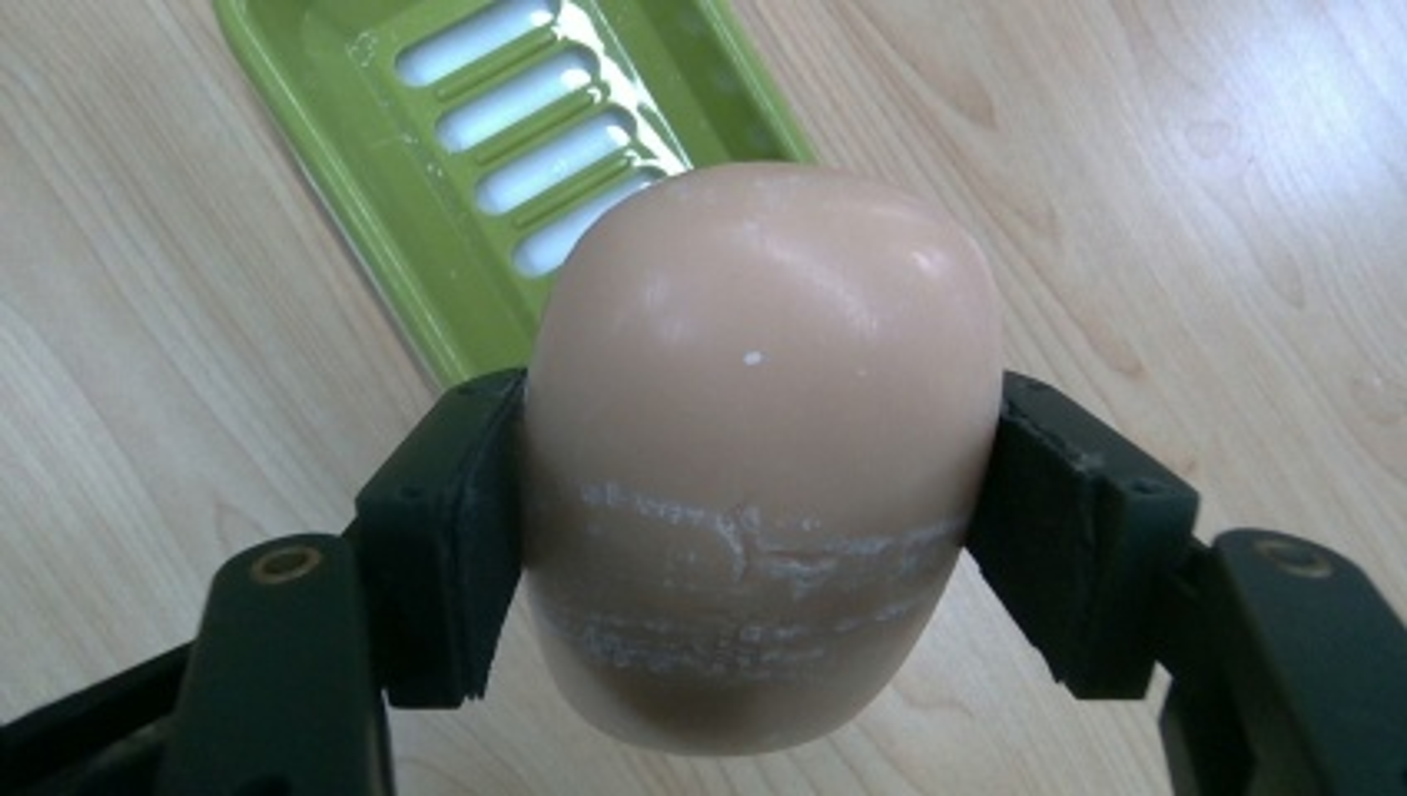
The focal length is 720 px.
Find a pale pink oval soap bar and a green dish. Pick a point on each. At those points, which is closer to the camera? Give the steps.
Pale pink oval soap bar: pixel (764, 373), depth ~ 7.4 cm
Green dish: pixel (482, 117), depth ~ 17.3 cm
Depths: 7.4 < 17.3
Closer: pale pink oval soap bar
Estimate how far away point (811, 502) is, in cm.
7.6
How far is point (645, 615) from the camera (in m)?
0.08
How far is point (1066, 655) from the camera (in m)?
0.07
